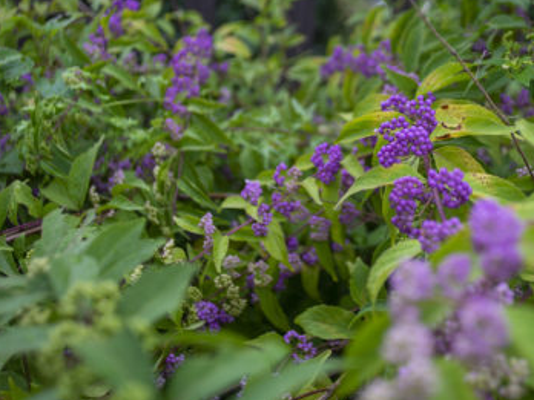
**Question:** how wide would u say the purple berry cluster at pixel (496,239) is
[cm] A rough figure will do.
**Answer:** 2

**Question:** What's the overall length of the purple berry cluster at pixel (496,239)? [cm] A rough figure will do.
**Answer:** 4

